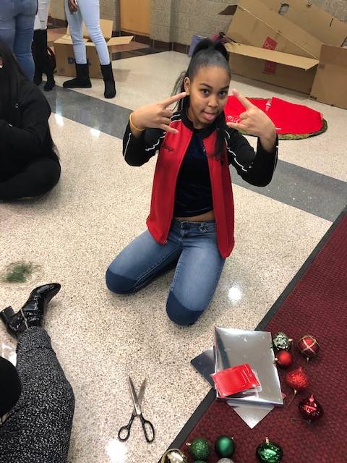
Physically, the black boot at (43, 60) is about 0.47 m in length.
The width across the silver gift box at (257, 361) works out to 0.25 m.
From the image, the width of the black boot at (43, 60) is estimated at 0.12 m.
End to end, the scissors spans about 0.22 m.
